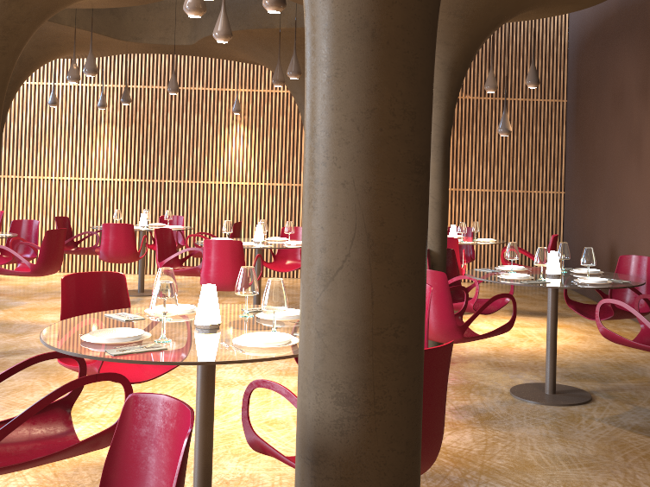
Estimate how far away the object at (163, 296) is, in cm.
440.4
